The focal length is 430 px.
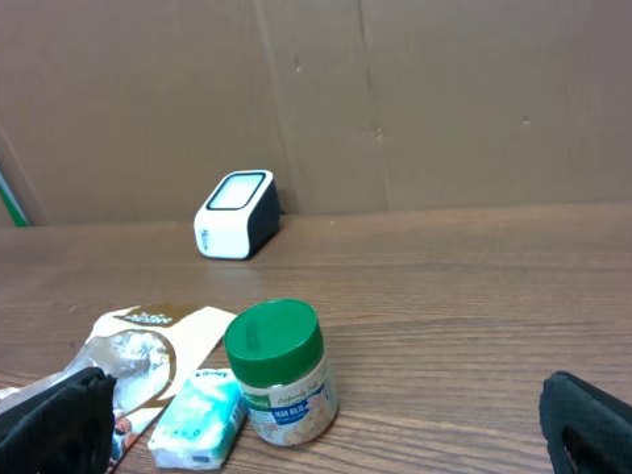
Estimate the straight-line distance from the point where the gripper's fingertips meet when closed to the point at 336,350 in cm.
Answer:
29.9

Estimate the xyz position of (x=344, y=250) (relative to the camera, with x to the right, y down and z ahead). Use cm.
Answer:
(3.8, 1.8, 55.5)

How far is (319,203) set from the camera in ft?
2.254

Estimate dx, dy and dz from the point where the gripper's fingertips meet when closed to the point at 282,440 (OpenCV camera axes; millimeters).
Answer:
(-27, 106, 201)

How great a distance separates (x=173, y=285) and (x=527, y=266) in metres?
0.429

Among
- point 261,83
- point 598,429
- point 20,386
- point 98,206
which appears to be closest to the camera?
point 598,429

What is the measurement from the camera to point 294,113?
631 mm

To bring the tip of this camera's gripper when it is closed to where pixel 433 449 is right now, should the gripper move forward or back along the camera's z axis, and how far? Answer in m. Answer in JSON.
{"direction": "forward", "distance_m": 0.183}

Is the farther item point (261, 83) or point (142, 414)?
point (261, 83)

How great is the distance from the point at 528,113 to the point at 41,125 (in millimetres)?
847

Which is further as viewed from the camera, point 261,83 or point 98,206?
point 98,206

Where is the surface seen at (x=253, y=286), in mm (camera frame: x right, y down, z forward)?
(-74, 59, 520)

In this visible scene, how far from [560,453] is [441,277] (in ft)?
1.251

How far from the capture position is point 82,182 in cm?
86.0

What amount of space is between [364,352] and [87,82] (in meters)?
0.672

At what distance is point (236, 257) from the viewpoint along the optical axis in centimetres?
58.9

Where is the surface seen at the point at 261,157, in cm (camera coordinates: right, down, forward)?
(-8.6, -12.7, 68.5)

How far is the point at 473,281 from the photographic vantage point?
439 millimetres

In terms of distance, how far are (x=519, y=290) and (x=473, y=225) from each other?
0.511ft

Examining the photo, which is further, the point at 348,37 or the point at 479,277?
the point at 348,37

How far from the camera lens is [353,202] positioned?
664mm

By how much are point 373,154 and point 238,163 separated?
227 mm

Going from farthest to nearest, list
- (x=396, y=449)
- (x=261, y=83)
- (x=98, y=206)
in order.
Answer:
(x=98, y=206) → (x=261, y=83) → (x=396, y=449)

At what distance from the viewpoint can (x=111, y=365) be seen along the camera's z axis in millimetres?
379

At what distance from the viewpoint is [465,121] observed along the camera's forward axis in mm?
551

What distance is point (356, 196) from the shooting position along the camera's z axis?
25.89 inches

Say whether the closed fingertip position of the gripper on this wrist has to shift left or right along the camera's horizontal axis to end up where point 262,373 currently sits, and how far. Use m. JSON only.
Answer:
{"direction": "left", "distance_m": 0.038}
